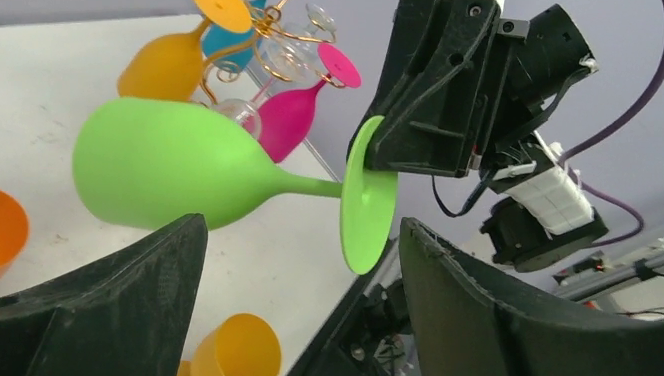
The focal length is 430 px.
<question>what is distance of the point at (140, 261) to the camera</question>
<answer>0.10 m</answer>
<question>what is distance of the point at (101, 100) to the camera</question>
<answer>0.70 m</answer>
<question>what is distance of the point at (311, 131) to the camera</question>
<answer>1.09 m</answer>
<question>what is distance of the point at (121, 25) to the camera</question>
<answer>0.82 m</answer>
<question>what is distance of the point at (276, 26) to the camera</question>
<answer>0.55 m</answer>
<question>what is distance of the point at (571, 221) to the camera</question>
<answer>0.52 m</answer>
